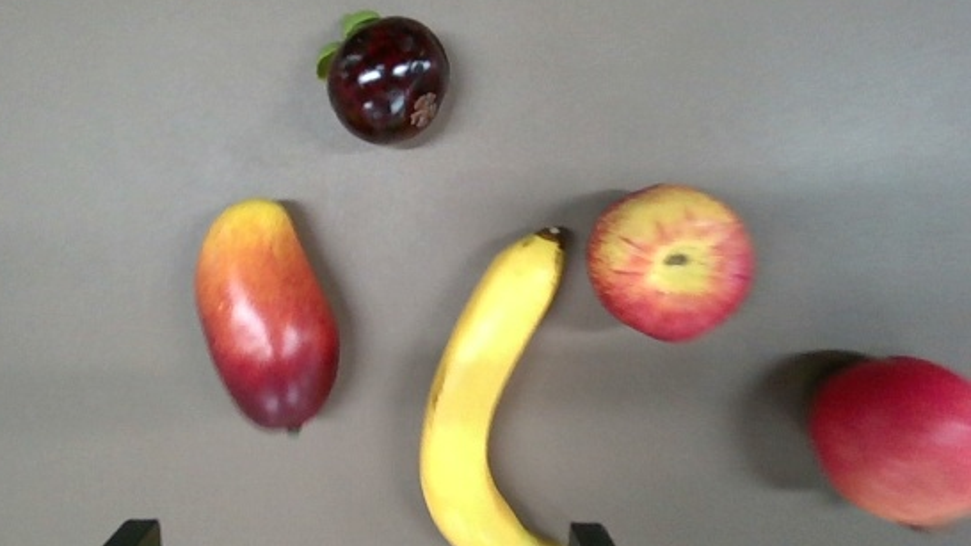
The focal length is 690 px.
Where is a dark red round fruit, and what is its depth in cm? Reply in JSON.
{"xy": [388, 75], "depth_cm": 32.0}
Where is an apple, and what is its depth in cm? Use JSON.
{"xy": [669, 246], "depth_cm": 30.7}
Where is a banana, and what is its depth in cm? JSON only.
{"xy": [511, 299], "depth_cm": 34.4}
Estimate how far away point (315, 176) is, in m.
0.380
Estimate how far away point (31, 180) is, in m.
0.396
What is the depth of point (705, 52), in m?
0.351
